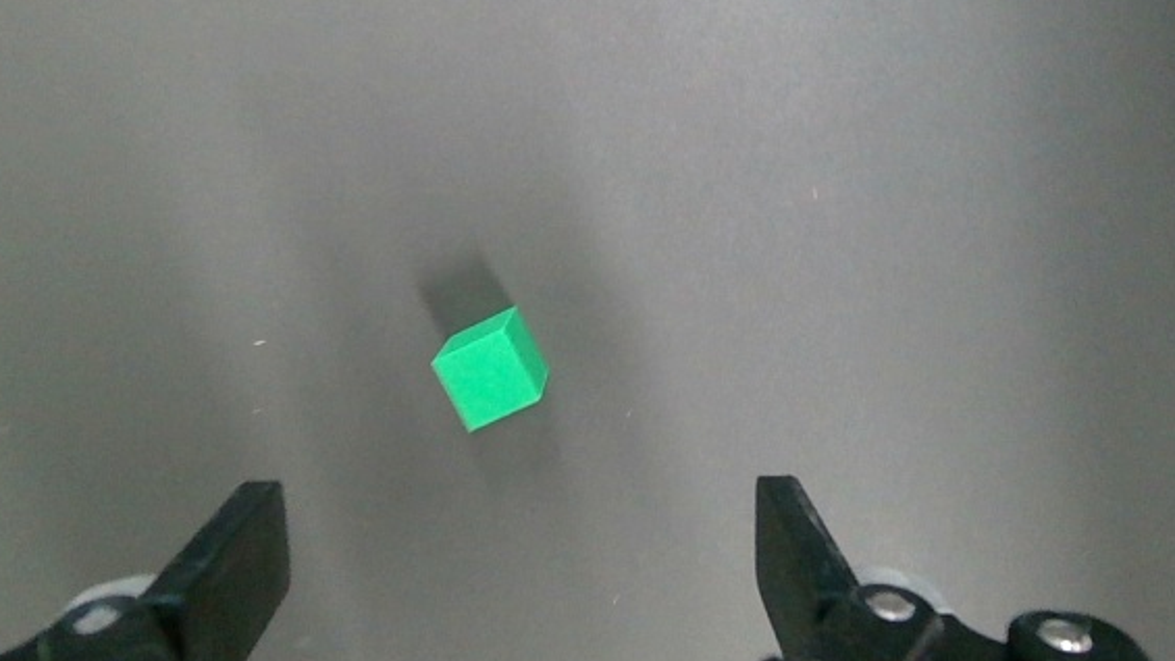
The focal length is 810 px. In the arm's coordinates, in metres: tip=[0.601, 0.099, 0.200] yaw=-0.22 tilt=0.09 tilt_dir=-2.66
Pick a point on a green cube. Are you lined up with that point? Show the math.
Green cube: at (491, 368)
Where the gripper would land: (581, 299)
Gap right in the image ≈ -0.036 m
Gap up in the image ≈ -0.021 m
Image right, in the arm's axes = (cos(yaw), sin(yaw)) = (cos(-0.22), sin(-0.22)) = (0.976, -0.218)
Image up, in the arm's axes = (-sin(yaw), cos(yaw)) = (0.218, 0.976)
Move = gap right * image right + gap up * image up = -0.036 * (0.976, -0.218) + (-0.021) * (0.218, 0.976) = (-0.040, -0.013) m
Target = tip + move = (0.601, 0.099) + (-0.040, -0.013) = (0.561, 0.086) m
Distance to move = sqrt((-0.040)^2 + (-0.013)^2) = 0.042 m
Lined up (within 0.02 m)? 0.042 >= 0.02, so no
